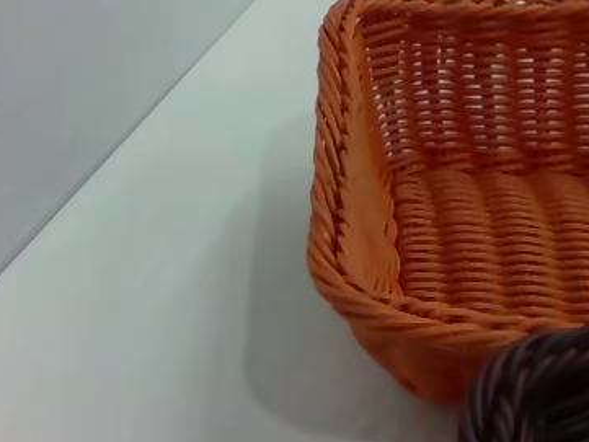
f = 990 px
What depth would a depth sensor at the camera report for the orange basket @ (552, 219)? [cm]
around 51.1 cm
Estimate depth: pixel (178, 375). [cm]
around 45.2 cm
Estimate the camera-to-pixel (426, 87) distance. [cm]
around 54.1 cm
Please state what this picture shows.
The picture shows part of an orange woven basket on a pale surface, with a dark woven object at the lower right corner.
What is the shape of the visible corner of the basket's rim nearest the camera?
The visible corner of the rim is rounded.
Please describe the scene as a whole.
An orange woven basket with a braided rim rests on a smooth, pale surface, and it appears empty in the portion that is visible. A dark brown or black woven object partly enters the view at the lower right. A plain, light grey wall-like surface occupies the upper left corner.
